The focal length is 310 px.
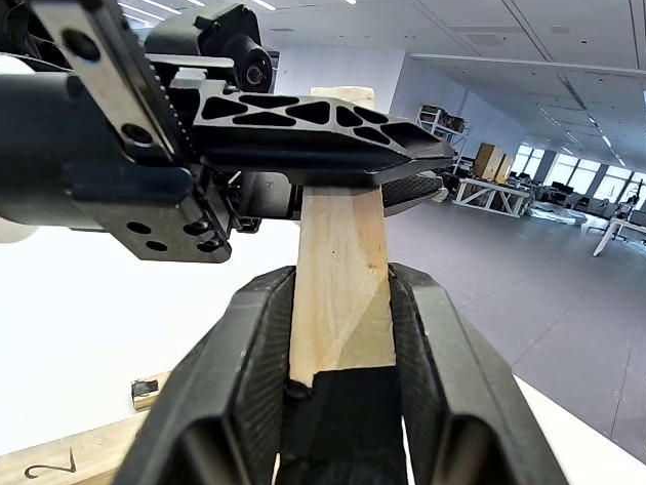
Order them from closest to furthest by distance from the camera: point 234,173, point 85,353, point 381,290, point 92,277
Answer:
1. point 381,290
2. point 234,173
3. point 85,353
4. point 92,277

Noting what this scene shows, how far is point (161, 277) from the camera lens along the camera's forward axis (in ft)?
1.493

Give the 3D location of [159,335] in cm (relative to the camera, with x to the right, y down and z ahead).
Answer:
(-18.2, 10.4, 34.9)

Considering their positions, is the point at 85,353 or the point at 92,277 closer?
the point at 85,353

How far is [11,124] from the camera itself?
0.095 meters

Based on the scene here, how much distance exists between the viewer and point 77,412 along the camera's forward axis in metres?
0.251

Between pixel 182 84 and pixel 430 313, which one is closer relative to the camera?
pixel 430 313

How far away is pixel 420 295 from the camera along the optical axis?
0.239 ft

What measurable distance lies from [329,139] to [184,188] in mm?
45

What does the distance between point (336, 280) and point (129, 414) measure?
27.1 centimetres

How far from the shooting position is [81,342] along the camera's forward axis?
0.318 m

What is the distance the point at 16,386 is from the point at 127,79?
1.067 feet

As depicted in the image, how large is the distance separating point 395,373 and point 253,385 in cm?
3.9

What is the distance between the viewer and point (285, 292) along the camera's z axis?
3.34 inches

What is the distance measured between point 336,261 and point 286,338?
27 mm

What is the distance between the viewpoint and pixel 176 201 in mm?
91

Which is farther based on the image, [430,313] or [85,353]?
[85,353]

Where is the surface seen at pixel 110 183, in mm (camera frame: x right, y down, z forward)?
(-60, -17, 92)

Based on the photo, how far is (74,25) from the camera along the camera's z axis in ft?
0.210

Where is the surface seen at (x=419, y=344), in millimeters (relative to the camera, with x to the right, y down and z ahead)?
(19, 20, 60)

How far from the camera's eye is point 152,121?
0.265 feet

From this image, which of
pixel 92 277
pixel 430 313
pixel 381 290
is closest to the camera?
pixel 430 313

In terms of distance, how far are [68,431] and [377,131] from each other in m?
0.309
